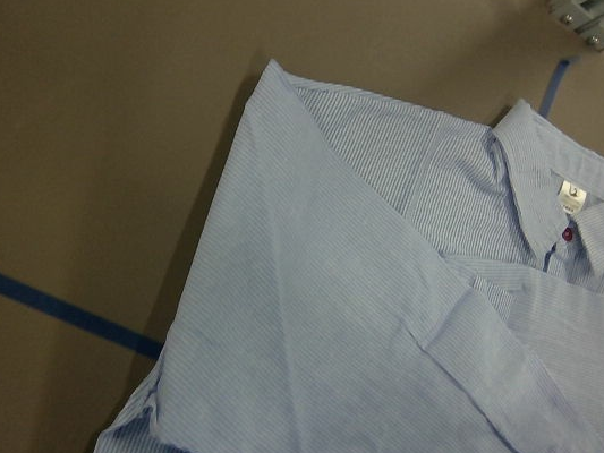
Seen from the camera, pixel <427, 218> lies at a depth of 39 cm.
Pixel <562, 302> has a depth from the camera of 43 cm.
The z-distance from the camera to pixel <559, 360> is 42 cm.
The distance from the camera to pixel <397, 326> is 36 cm.
